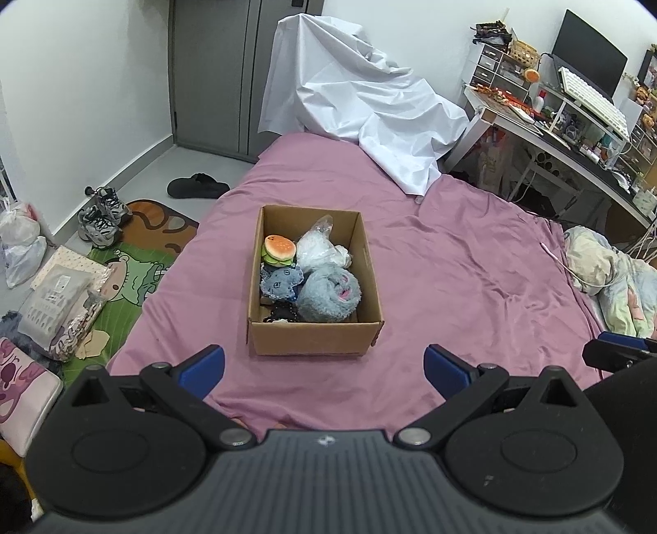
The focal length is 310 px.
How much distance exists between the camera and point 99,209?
0.98 metres

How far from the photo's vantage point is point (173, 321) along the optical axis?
15.75 inches

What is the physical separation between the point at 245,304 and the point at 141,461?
406 mm

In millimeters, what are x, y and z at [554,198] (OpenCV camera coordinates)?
(1088, -360, 1118)

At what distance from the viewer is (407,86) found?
929mm

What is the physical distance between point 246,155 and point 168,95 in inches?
23.31

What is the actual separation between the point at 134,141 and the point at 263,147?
2.273 ft

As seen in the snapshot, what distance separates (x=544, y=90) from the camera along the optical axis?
776 millimetres

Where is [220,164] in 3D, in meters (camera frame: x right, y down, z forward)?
(-0.545, -0.572, 1.468)

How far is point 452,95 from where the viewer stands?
39.52 inches

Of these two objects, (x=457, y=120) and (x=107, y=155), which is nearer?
(x=457, y=120)

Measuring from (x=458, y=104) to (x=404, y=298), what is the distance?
0.96 m

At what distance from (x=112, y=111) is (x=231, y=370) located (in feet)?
4.44

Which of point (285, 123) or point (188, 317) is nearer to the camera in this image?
point (188, 317)

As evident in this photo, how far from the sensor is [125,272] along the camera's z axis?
0.95 metres

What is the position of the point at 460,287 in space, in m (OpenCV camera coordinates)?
(0.248, 0.025, 0.520)

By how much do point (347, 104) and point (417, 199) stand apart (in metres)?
0.41

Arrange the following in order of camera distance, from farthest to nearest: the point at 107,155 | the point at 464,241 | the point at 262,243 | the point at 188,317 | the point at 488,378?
the point at 107,155 → the point at 464,241 → the point at 262,243 → the point at 188,317 → the point at 488,378

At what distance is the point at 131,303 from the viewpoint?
885mm

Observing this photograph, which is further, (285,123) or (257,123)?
(257,123)

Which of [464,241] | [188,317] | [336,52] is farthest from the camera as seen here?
[336,52]

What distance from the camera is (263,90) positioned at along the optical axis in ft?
4.00

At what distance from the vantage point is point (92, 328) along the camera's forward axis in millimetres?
785
